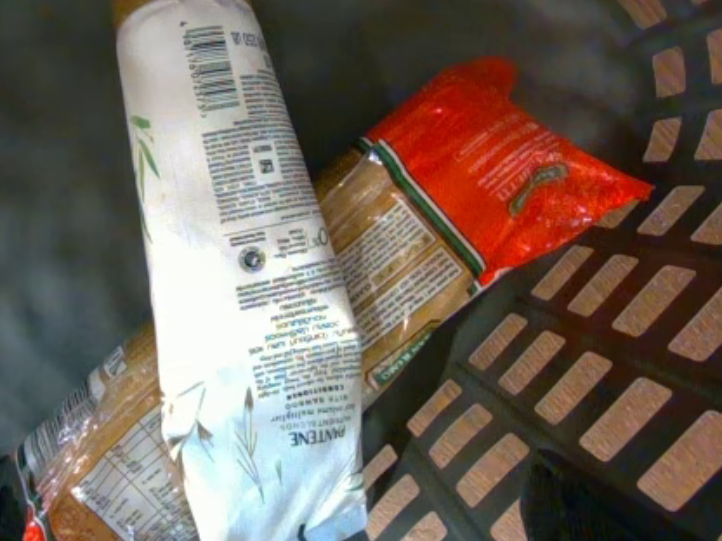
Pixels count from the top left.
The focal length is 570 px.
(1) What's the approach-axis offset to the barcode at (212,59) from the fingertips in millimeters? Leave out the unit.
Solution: 116
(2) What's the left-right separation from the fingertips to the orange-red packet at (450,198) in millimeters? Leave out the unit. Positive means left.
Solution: -59
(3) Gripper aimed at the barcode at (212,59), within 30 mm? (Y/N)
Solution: N
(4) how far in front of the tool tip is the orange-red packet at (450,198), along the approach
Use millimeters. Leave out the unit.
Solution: 113
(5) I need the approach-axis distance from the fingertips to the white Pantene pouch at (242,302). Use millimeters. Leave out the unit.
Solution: 87
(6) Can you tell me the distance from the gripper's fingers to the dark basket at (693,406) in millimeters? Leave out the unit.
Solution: 116
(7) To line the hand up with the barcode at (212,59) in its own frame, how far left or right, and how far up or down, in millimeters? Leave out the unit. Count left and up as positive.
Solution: +19, +59
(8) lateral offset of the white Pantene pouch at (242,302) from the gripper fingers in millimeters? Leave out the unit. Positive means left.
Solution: +11
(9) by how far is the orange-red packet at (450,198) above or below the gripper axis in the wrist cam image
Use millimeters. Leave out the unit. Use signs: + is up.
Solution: +15
